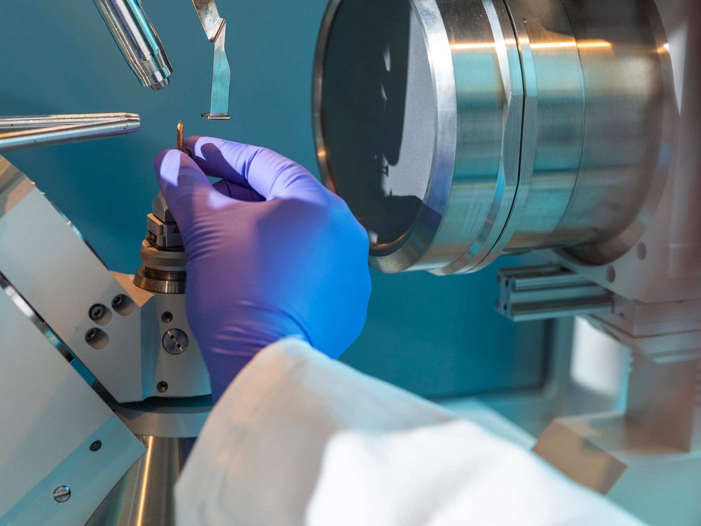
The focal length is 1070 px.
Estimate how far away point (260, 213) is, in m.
0.605
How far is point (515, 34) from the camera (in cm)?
66.5
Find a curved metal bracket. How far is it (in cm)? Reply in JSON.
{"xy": [209, 24], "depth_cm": 65.6}
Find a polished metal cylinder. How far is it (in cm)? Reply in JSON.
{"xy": [490, 107], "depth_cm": 65.4}
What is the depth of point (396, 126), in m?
0.719
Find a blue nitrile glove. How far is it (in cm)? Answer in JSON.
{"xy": [263, 253], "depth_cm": 58.7}
